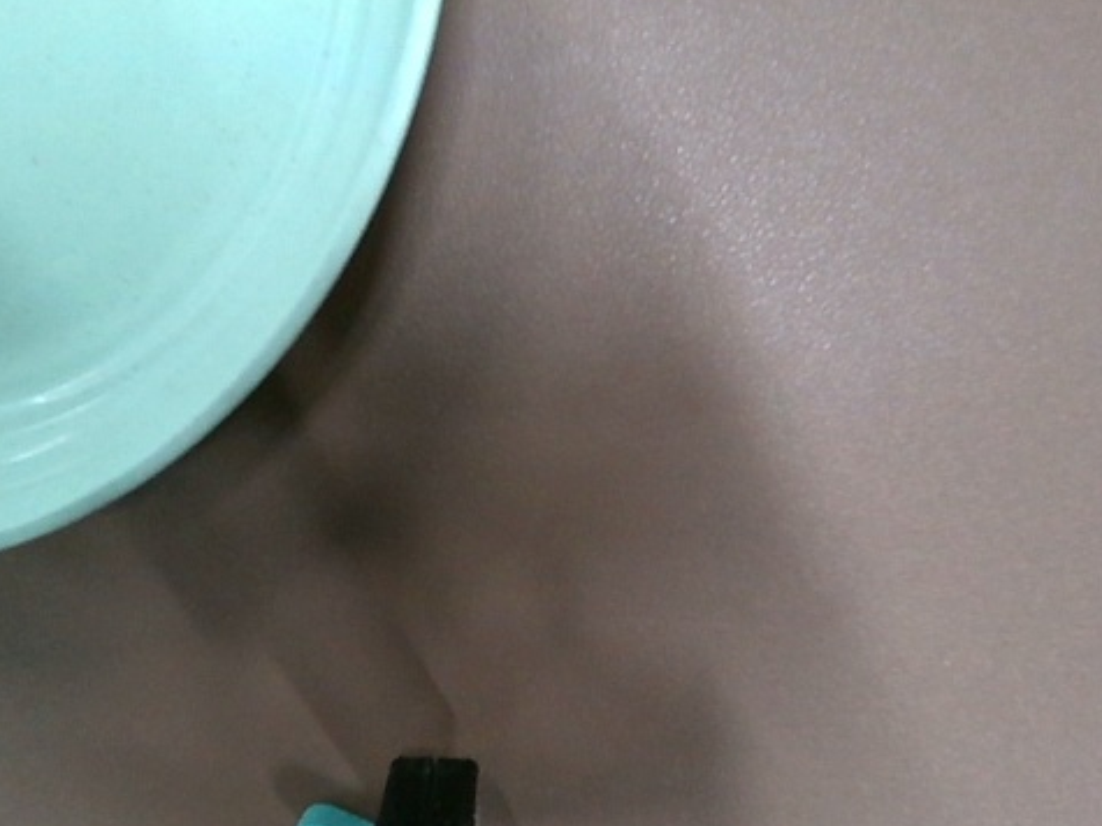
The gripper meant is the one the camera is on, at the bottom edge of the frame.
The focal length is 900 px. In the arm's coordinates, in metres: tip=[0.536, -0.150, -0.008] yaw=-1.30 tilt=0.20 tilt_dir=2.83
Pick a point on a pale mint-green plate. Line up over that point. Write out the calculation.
Pale mint-green plate: pixel (66, 154)
Spot straight below the gripper: (433, 804)
Gap right in the image ≈ -0.054 m
Gap up in the image ≈ 0.116 m
Image right, in the arm's axes = (cos(yaw), sin(yaw)) = (cos(-1.30), sin(-1.30)) = (0.267, -0.964)
Image up, in the arm's axes = (-sin(yaw), cos(yaw)) = (0.964, 0.267)
Move = gap right * image right + gap up * image up = -0.054 * (0.267, -0.964) + 0.116 * (0.964, 0.267) = (0.097, 0.083) m
Goal = tip + move = (0.536, -0.150) + (0.097, 0.083) = (0.633, -0.067) m
Length of the move = sqrt(0.097^2 + 0.083^2) = 0.128 m
Lined up before moving (within 0.02 m)? 0.128 >= 0.02, so no
